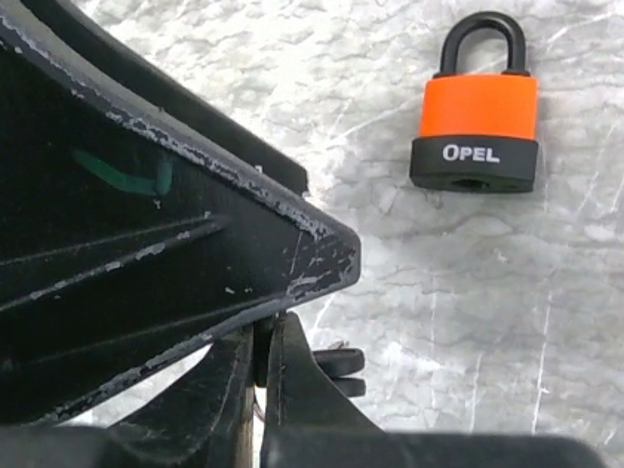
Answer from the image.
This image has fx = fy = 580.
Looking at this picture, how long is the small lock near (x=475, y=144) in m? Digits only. 0.073
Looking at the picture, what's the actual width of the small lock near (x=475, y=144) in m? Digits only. 0.041
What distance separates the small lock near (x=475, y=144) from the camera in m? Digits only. 0.214
